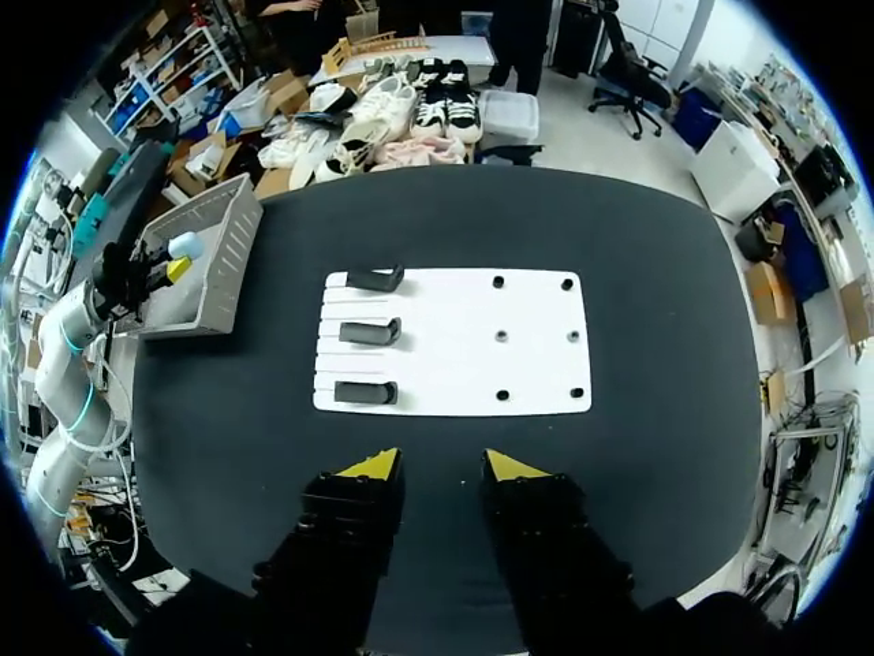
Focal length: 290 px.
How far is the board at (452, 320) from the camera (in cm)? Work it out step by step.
True size ≈ 16.0 cm
Endpoints: (452, 268), (452, 416)
Size in the image = 416 - 268 = 148 px
Distance from the camera = focal length * true size / size in the image = 290 * 16.0 / 148 = 31.4 cm
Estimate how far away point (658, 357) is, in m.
0.288
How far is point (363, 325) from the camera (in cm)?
27.8
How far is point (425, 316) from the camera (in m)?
0.304
